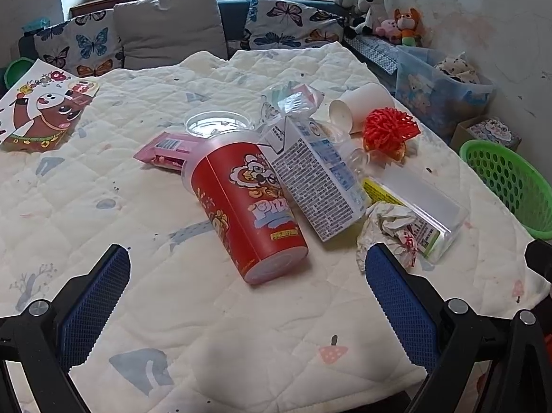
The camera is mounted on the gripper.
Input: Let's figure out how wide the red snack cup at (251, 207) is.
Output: 6.6 cm.
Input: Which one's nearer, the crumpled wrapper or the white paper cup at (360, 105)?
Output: The crumpled wrapper.
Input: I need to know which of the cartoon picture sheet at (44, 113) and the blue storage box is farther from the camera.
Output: The blue storage box.
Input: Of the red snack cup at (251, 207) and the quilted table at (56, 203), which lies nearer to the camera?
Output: The red snack cup.
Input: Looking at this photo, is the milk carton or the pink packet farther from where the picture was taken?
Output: The pink packet.
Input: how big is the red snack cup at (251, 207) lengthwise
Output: 13.4 cm.
